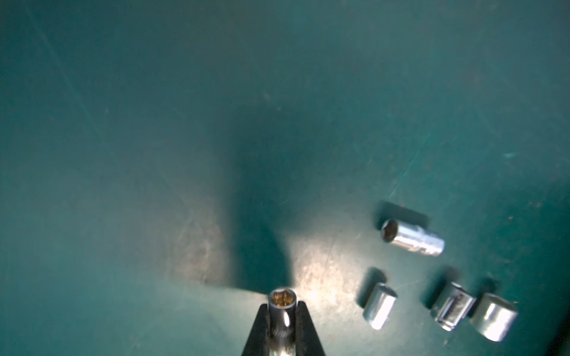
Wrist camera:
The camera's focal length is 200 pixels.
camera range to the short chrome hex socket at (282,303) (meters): 0.091
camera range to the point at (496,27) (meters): 0.079
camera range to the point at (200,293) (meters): 0.102
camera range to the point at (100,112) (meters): 0.079
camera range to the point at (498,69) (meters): 0.083
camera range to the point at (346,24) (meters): 0.076
